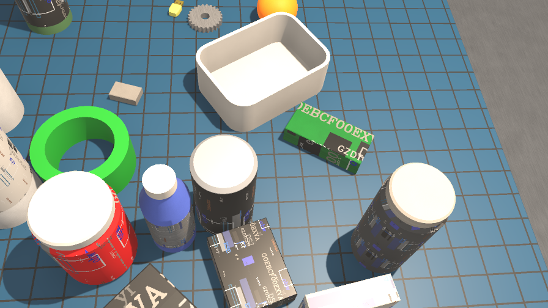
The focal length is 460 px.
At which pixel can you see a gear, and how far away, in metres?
(203, 23), 0.692 metres

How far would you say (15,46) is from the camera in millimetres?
654

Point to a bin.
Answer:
(261, 70)

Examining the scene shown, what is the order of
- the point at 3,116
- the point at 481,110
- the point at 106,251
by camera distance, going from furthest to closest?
the point at 481,110 > the point at 3,116 > the point at 106,251

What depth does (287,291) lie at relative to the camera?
1.585 ft

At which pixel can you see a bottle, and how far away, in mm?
(167,209), 435 mm

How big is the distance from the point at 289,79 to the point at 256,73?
4.8 cm

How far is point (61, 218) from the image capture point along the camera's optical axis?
1.337 ft

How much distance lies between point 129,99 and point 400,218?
1.253 ft

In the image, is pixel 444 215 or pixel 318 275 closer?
pixel 444 215

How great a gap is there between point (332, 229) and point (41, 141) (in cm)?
34.9

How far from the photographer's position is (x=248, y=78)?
0.654 m

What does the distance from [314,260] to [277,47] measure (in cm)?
32.2

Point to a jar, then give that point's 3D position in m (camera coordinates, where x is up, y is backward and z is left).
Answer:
[402, 217], at (-0.056, -0.408, -0.113)

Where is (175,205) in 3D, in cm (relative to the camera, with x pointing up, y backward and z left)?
(-4.9, -43.9, 9.3)

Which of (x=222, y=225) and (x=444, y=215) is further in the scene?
(x=222, y=225)

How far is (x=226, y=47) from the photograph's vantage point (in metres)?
0.633

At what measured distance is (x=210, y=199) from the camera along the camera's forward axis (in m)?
0.451

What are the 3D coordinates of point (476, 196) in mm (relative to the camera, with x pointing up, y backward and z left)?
(-54, -590, -257)

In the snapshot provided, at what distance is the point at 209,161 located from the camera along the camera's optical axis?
446 millimetres

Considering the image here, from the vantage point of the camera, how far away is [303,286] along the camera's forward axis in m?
0.514
